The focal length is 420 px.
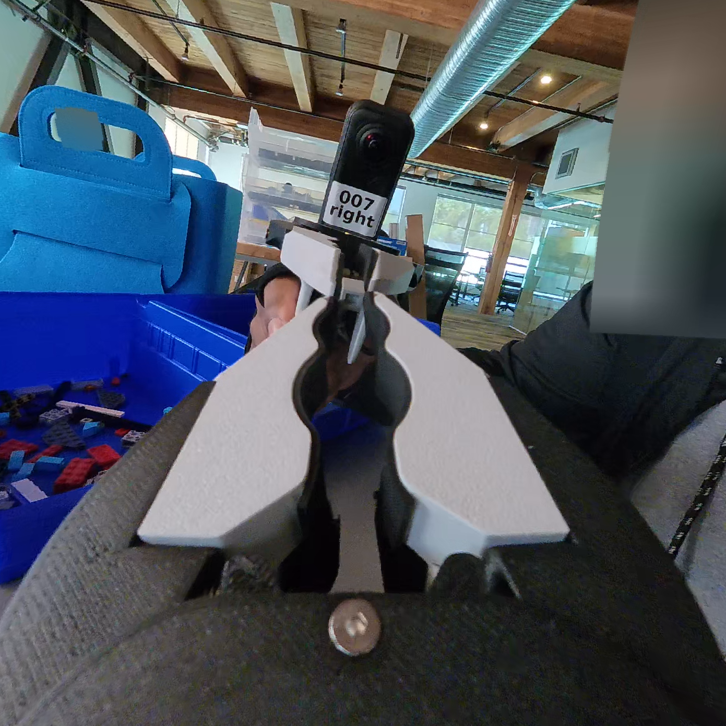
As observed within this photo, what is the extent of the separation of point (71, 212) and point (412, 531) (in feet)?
2.08

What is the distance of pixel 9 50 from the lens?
4.29 meters

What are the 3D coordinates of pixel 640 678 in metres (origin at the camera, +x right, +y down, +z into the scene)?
(0.030, 0.035, 0.049)

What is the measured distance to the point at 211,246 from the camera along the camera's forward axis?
1.908 feet

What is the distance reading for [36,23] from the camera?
178.94 inches

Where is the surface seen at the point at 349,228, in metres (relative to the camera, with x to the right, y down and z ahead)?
(-0.010, -0.096, 0.295)

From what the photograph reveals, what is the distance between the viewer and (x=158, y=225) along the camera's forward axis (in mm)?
542

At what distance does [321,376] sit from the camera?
0.347 feet

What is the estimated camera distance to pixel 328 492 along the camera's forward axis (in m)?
0.38

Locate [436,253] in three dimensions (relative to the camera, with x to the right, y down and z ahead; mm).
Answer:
(446, -678, 2570)

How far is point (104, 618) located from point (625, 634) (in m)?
0.07

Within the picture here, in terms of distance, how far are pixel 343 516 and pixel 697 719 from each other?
1.051 feet

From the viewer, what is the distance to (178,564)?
0.202 ft

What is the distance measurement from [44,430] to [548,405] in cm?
46.5

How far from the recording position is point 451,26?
321.8cm

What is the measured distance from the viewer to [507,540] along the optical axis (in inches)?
2.58
